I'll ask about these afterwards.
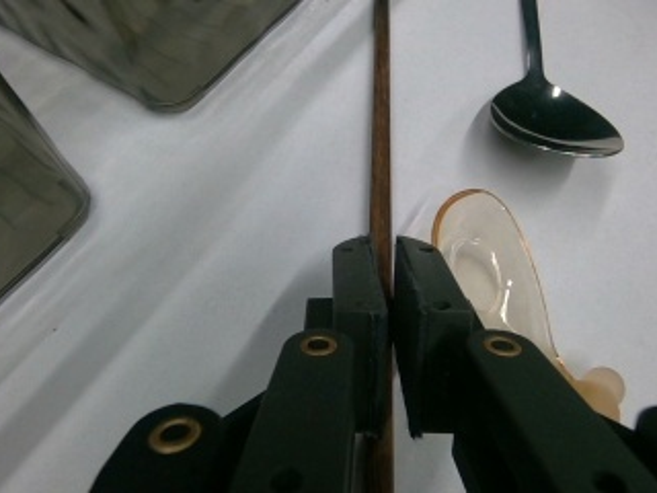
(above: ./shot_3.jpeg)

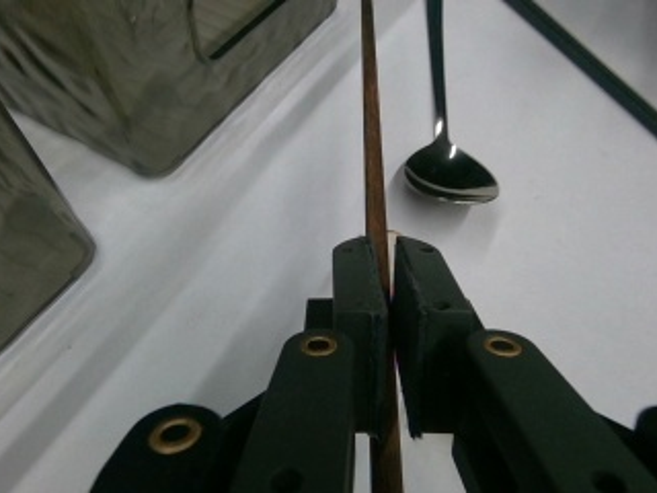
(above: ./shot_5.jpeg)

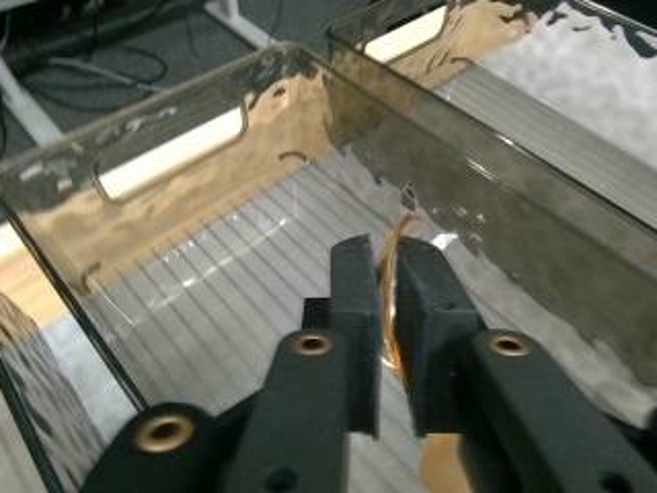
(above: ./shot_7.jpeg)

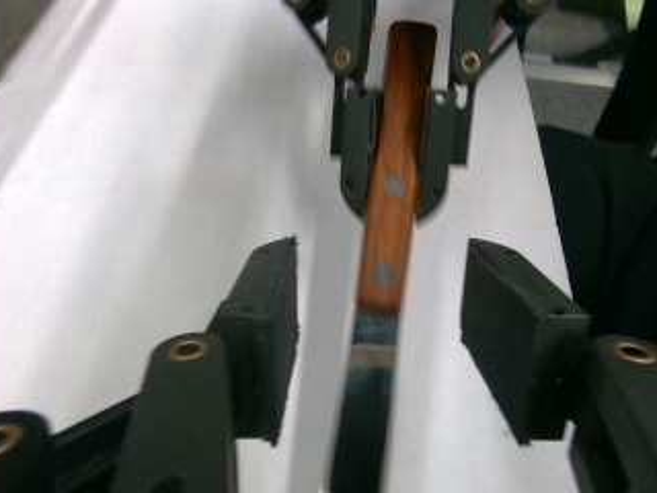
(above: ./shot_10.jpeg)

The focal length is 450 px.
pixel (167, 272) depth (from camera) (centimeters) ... 16.8
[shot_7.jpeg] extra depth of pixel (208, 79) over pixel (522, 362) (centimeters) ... 15.0
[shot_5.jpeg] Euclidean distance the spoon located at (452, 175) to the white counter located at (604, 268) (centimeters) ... 6.9
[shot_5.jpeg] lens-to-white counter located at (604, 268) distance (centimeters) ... 16.8
